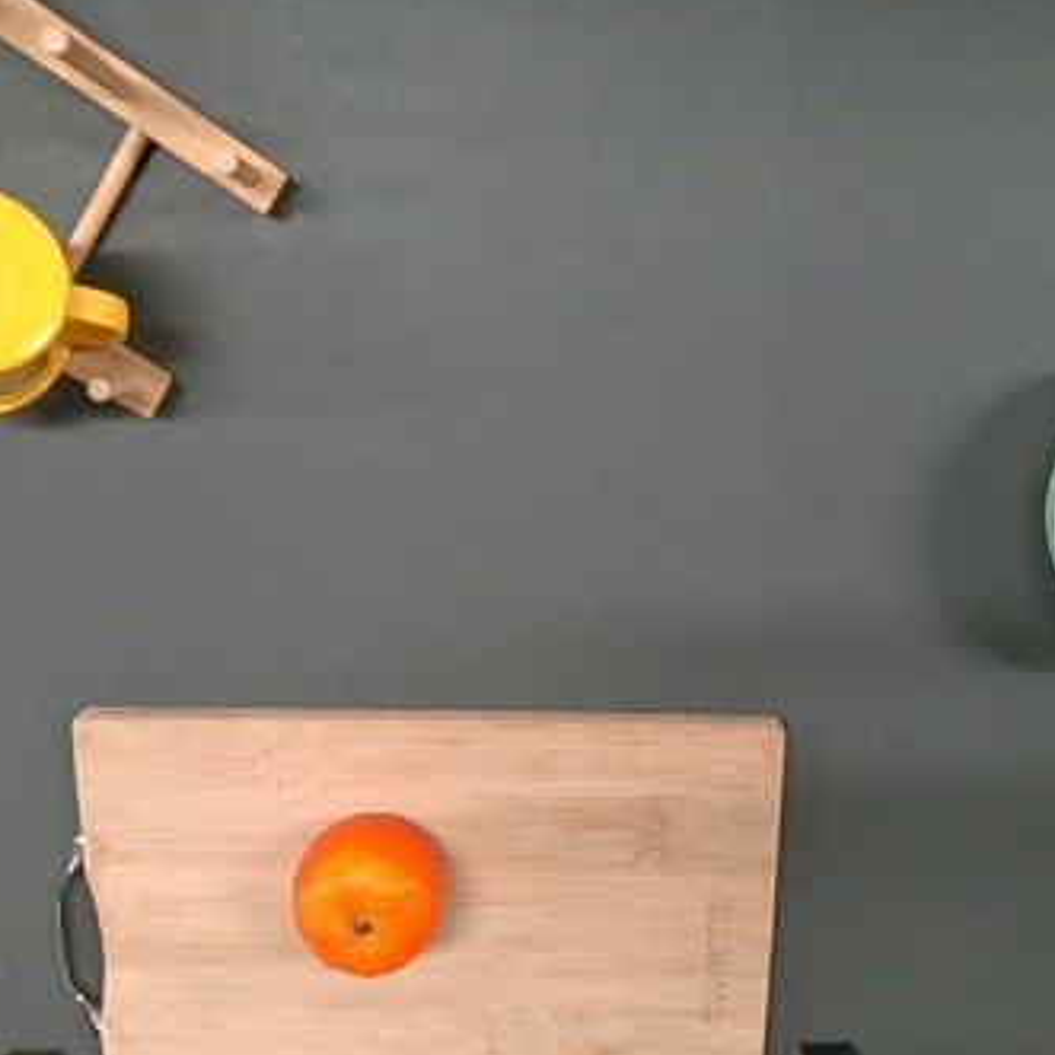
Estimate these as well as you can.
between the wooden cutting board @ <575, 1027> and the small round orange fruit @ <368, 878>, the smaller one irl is the small round orange fruit.
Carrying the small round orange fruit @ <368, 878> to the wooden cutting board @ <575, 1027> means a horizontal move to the right in the frame.
